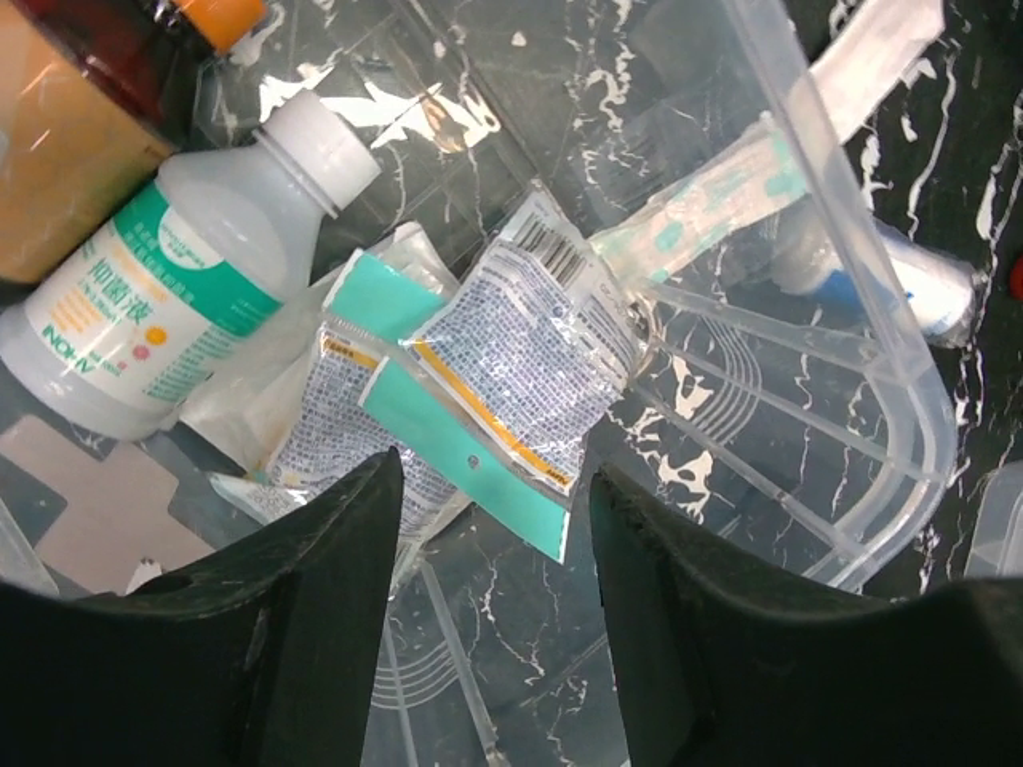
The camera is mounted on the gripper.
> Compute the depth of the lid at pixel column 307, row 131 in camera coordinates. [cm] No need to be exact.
16 cm.
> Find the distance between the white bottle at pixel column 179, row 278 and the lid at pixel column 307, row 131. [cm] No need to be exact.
5 cm.
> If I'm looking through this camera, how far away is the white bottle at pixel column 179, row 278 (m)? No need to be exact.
0.15 m.
